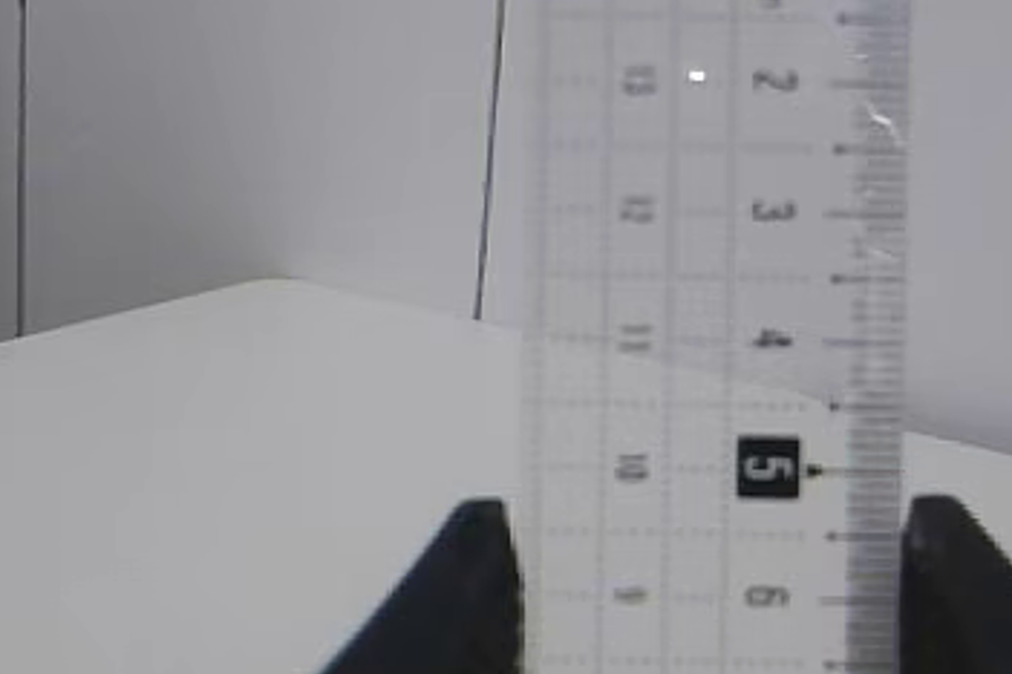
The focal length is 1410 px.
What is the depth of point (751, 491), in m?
0.108
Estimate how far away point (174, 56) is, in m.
1.010
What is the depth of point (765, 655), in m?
0.108
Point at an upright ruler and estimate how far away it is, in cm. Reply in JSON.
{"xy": [713, 352], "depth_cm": 11.0}
